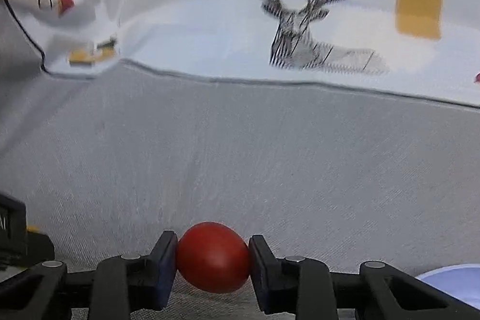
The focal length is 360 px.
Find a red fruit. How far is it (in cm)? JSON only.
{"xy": [213, 257], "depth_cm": 12.8}
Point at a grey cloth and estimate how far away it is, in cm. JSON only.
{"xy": [343, 177], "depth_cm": 25.3}
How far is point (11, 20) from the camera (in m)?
0.301
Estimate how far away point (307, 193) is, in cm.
24.7
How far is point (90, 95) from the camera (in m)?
0.331
